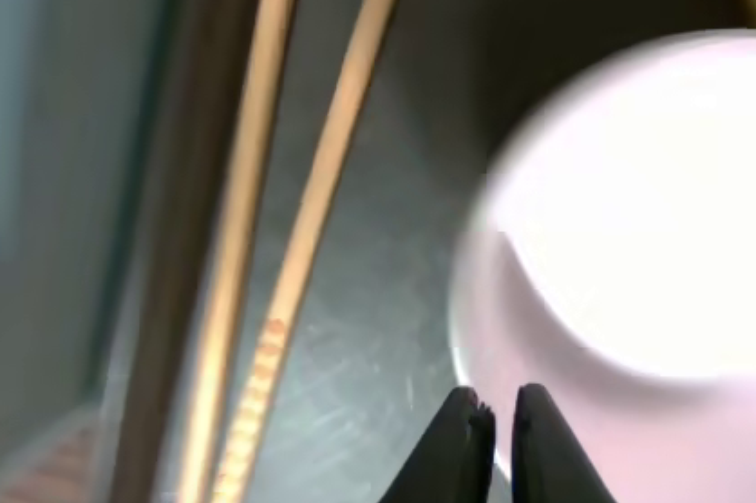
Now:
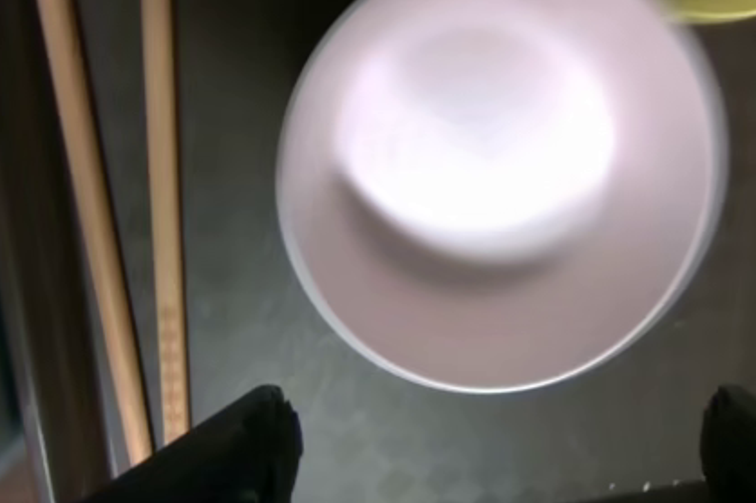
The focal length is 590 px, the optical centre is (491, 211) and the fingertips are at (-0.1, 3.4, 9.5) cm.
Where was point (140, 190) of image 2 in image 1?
[294, 190]
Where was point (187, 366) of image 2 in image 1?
[276, 384]
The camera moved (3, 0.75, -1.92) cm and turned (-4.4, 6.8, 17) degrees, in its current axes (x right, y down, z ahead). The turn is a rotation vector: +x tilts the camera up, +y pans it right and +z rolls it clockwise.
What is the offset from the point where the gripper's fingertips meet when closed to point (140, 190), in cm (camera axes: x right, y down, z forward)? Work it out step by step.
Same point in image 1: (294, 190)
Lens distortion: small
Corrected for the turn = (294, 190) rotated by (4.4, -6.8, -17) degrees = (209, 215)
Shift in x = 209 - 140 = 69 px
Pixels from centre = 209 - 491 = -282 px
Depth = (focal length · move right - pixels from centre · move ahead) / shift = (590 · 3 - (-282) · (-1.92)) / 69 = (1770 - 541.44) / 69 = 1228.56 / 69 = 17.8 cm
Right of the camera = (x - centre x) · depth / focal length = (140 - 491) · 17.8 / 590 = -10.6 cm
Down from the camera = (y - centre y) · depth / focal length = (190 - 211) · 17.8 / 590 = -0.6 cm
Offset = (right, down, depth) - fingertips = (-10.6, -0.6, 17.8) - (-0.1, 3.4, 9.5) = (-10.5, -4.0, 8.3) cm
Between the fingers? no
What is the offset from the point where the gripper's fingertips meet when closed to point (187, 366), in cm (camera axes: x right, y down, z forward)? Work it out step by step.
Same point in image 1: (276, 384)
Lens distortion: small
Corrected for the turn = (276, 384) rotated by (4.4, -6.8, -17) degrees = (256, 410)
Shift in x = 256 - 187 = 69 px
Pixels from centre = 256 - 491 = -235 px
Depth = (focal length · move right - pixels from centre · move ahead) / shift = (590 · 3 - (-235) · (-1.92)) / 69 = (1770 - 451.2) / 69 = 1318.8 / 69 = 19.1 cm
Right of the camera = (x - centre x) · depth / focal length = (187 - 491) · 19.1 / 590 = -9.8 cm
Down from the camera = (y - centre y) · depth / focal length = (366 - 211) · 19.1 / 590 = 5.0 cm
Offset = (right, down, depth) - fingertips = (-9.8, 5.0, 19.1) - (-0.1, 3.4, 9.5) = (-9.7, 1.6, 9.6) cm
Between the fingers? no
